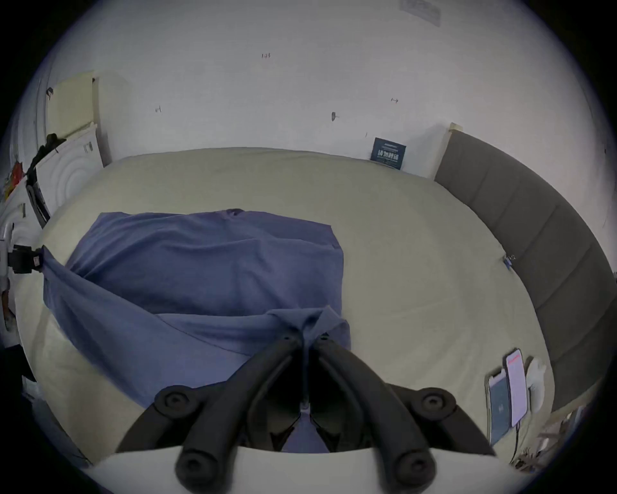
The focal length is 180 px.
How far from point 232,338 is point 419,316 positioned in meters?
0.25

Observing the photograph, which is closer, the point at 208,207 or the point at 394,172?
the point at 208,207

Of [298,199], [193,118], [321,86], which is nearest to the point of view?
[298,199]

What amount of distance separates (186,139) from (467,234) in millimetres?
1347

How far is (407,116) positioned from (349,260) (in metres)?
0.82

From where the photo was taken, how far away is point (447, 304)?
9.33 inches

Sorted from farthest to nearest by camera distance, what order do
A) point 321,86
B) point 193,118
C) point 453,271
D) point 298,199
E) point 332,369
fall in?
point 193,118 → point 321,86 → point 298,199 → point 453,271 → point 332,369

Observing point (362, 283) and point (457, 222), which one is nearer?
point (362, 283)

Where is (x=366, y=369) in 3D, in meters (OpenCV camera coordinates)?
(0.024, 0.050, 0.062)

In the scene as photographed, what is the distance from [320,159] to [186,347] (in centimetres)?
74.4

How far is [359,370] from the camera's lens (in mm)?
62

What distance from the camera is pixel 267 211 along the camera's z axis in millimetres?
363

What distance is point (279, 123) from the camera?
28.73 inches

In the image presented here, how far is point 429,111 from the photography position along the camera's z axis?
0.58 m

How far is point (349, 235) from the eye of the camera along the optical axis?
33.6 centimetres

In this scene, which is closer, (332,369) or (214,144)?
(332,369)

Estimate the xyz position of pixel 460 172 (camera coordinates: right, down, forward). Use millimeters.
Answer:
(711, -352, 616)

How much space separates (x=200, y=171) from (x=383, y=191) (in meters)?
0.60

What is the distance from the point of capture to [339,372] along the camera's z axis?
0.06 m

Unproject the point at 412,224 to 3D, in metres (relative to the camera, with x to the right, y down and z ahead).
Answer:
(0.250, -0.055, 0.393)

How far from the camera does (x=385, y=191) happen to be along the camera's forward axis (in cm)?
52.4

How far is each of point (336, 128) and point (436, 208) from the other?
568mm

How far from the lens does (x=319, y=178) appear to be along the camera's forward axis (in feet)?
1.71
